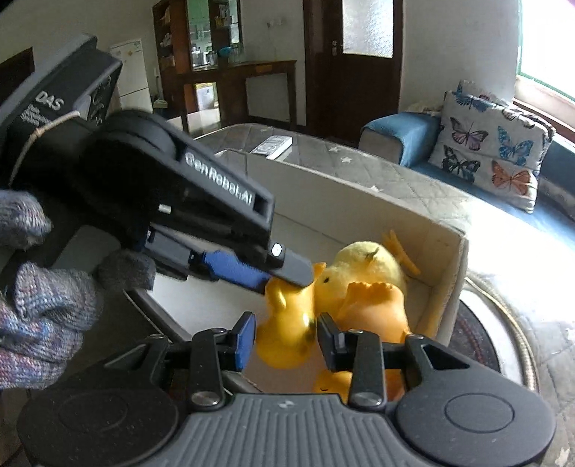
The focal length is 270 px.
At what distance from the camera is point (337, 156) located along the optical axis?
1.584 feet

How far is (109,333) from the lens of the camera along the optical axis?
204mm

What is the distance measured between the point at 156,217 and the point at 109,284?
0.039 m

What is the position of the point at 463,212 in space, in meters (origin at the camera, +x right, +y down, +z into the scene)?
(0.253, -0.034, 0.341)

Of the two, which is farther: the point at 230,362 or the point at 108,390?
the point at 230,362

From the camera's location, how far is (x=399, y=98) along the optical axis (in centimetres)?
164.0

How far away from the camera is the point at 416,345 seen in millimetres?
77

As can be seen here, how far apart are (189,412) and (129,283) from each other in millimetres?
81

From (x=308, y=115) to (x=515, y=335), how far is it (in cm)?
241.0

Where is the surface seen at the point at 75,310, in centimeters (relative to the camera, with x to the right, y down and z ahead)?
(-8.7, 3.0, 8.5)

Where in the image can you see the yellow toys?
(286, 321)

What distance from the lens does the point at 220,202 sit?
0.329 feet

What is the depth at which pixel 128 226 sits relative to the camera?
0.106 metres

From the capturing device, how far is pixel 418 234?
215 millimetres

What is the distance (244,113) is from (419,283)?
294.9cm

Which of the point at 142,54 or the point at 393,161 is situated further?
the point at 142,54

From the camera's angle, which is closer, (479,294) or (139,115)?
(139,115)

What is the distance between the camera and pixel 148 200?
0.100 meters
